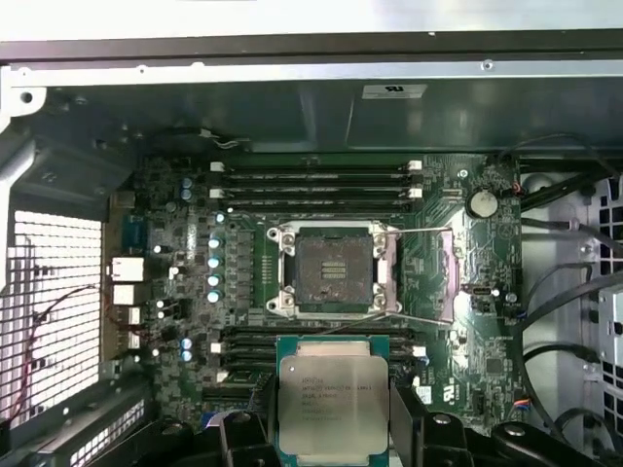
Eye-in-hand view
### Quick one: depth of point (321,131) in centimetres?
approximately 25.3 cm

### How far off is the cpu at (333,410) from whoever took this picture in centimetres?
approximately 14.9 cm

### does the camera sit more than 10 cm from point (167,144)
yes

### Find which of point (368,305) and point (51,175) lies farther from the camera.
point (368,305)

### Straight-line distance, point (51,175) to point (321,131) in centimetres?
approximately 15.6 cm

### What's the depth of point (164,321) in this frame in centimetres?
approximately 30.2 cm

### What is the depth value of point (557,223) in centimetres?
approximately 30.6 cm

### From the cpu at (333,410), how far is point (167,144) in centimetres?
approximately 21.7 cm

